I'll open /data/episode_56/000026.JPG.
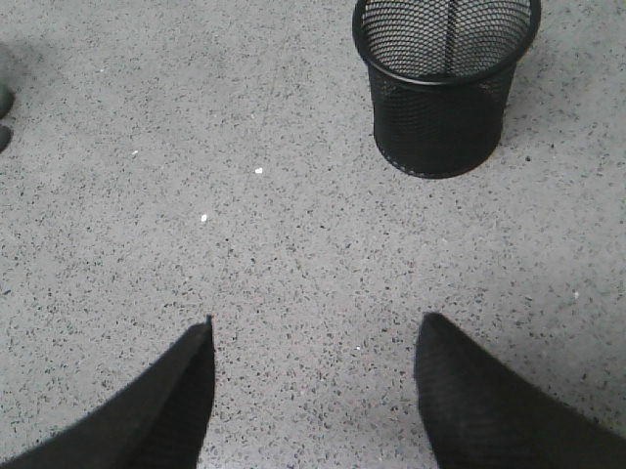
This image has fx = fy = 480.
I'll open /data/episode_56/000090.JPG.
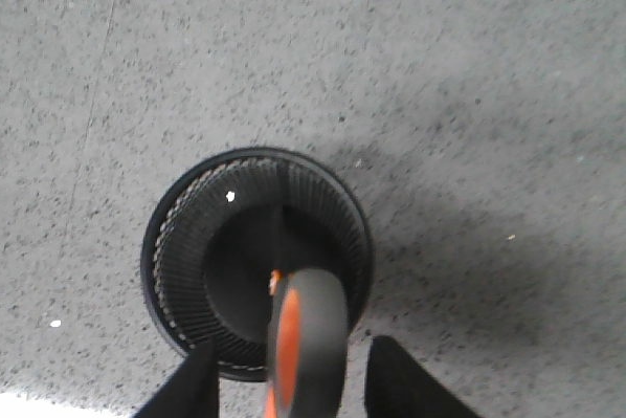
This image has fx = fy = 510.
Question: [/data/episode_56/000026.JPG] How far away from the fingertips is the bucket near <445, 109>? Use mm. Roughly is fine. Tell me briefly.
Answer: 166 mm away.

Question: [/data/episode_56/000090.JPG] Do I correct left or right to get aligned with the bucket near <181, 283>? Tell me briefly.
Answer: Should be left.

